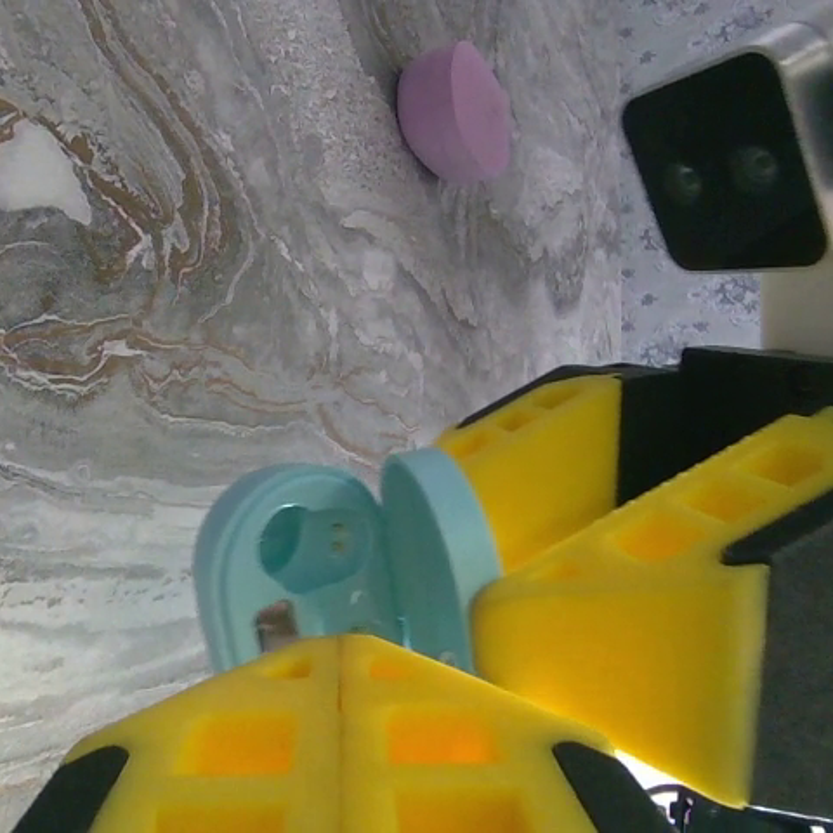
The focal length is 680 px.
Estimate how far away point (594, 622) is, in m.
0.094
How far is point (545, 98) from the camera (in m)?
0.408
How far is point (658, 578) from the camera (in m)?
0.090
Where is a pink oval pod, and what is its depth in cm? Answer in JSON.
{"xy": [452, 103], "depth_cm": 23.4}
